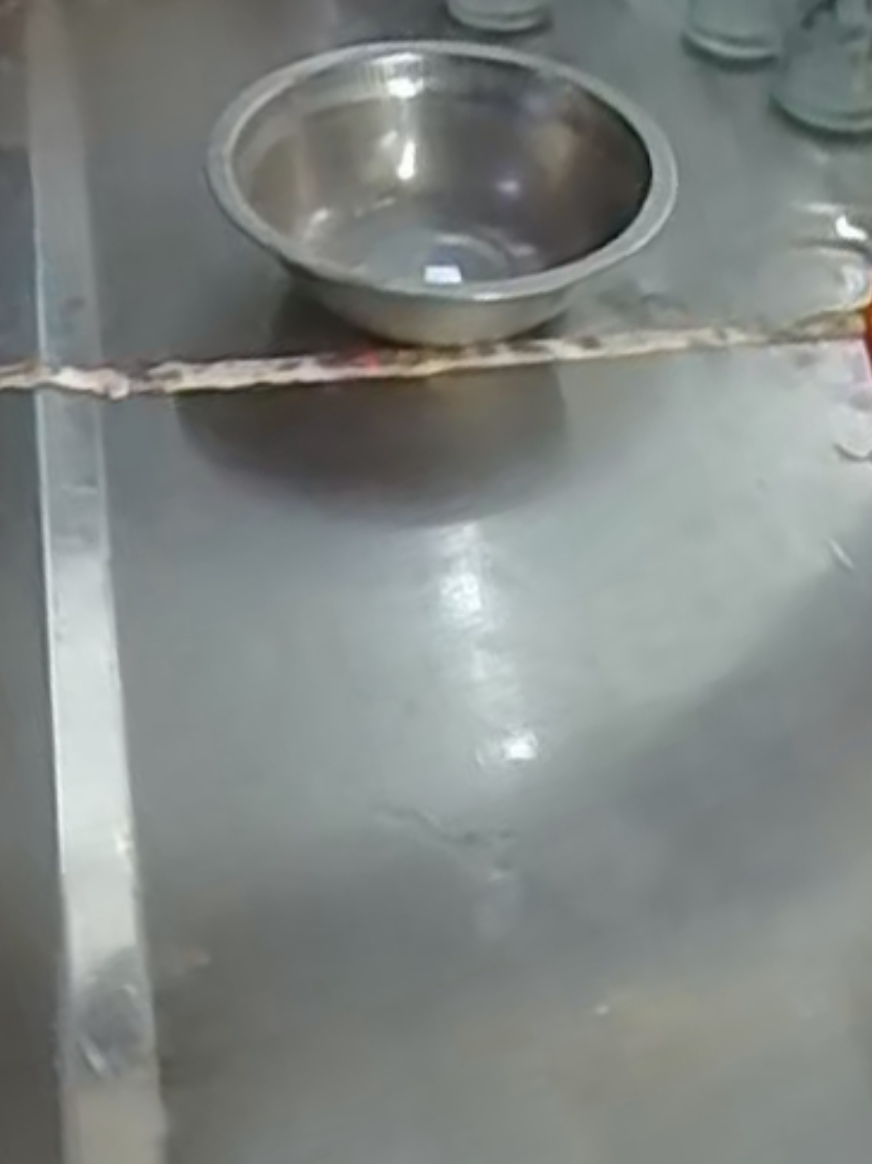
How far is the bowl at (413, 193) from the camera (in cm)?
58.6
